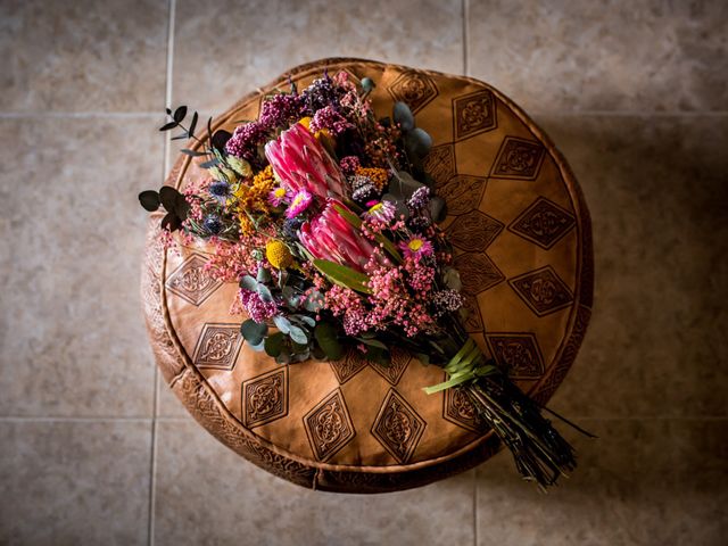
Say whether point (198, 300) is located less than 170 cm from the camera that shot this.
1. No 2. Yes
2. Yes

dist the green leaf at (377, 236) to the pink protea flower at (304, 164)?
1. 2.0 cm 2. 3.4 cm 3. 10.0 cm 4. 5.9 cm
3. 10.0 cm

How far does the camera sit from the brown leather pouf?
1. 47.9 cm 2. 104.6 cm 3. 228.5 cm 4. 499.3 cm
2. 104.6 cm

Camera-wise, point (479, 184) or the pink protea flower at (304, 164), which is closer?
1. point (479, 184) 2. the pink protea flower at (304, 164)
2. the pink protea flower at (304, 164)

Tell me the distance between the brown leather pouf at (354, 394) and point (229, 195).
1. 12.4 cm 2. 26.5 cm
2. 26.5 cm

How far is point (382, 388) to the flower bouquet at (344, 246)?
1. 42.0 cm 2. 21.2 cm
2. 21.2 cm

